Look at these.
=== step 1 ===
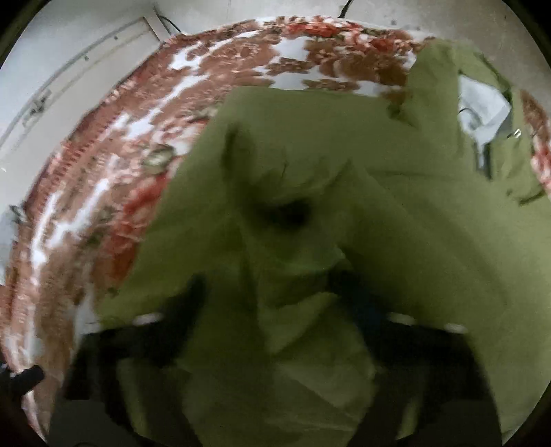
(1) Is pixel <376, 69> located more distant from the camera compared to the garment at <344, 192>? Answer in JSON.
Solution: {"estimate": true}
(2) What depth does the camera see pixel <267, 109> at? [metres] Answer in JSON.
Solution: {"estimate_m": 0.200}
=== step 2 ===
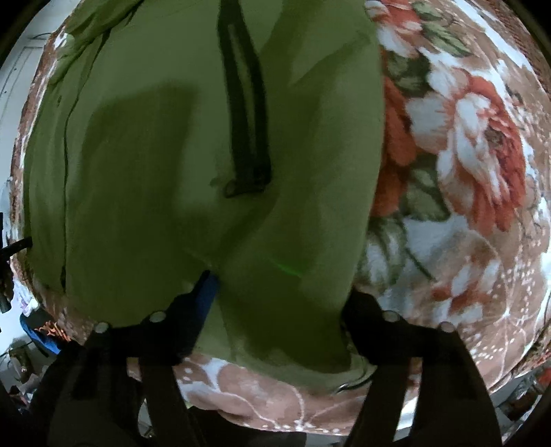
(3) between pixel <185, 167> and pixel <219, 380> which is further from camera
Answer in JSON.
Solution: {"estimate": "pixel <219, 380>"}
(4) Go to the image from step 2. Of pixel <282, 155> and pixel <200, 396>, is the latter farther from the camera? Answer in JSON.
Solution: {"estimate": true}
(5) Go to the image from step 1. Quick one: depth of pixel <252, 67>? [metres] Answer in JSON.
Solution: {"estimate_m": 0.321}
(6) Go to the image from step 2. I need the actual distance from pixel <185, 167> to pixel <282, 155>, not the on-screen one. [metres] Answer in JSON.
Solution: {"estimate_m": 0.061}
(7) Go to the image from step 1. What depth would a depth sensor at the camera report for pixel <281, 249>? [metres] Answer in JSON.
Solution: {"estimate_m": 0.134}
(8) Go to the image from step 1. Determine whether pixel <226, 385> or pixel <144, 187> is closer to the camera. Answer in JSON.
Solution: {"estimate": "pixel <226, 385>"}
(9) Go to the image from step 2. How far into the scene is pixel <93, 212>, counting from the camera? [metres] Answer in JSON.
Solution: {"estimate_m": 0.117}
